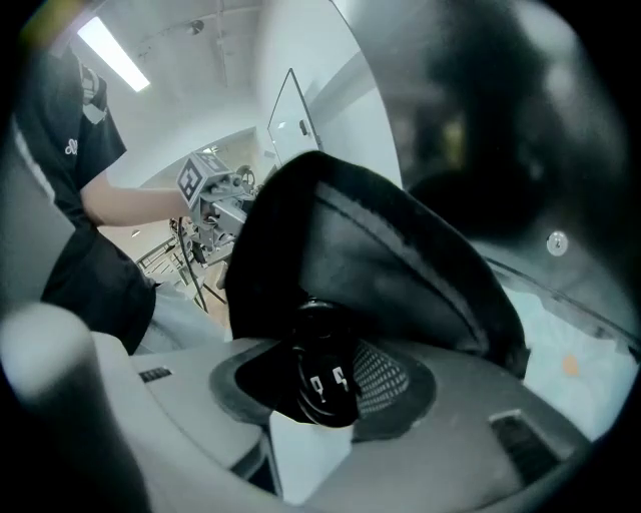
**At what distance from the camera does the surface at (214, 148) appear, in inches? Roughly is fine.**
about 86 inches

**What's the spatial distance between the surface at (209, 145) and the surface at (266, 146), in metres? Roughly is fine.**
about 1.12 metres

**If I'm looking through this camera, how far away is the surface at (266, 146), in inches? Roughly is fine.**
about 89 inches

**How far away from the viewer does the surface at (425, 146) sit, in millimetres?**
about 136 millimetres

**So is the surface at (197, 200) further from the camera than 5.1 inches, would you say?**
yes

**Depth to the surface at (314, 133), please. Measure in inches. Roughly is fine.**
about 34 inches

